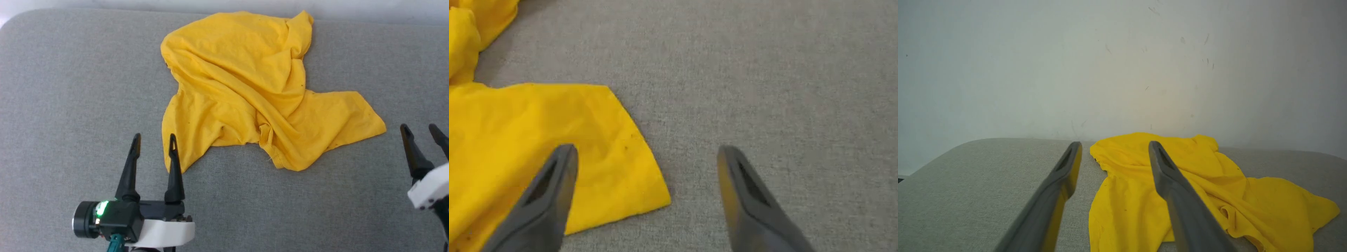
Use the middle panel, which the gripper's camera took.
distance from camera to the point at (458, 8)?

25.4 cm.

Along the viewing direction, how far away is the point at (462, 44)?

23.2 cm.

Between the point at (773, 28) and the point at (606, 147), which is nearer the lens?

The point at (606, 147).

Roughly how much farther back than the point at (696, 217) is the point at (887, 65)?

6.3 cm.

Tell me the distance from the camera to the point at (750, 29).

27.8 cm.

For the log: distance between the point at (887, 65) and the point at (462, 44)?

28.7 cm.

